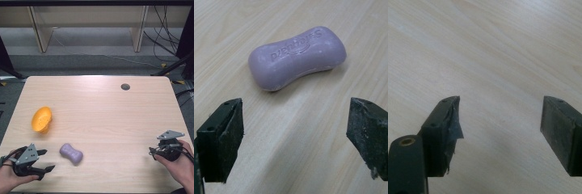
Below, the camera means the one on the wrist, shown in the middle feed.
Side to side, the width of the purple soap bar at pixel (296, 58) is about 3.8 centimetres.
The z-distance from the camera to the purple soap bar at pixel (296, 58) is 15.6 centimetres.
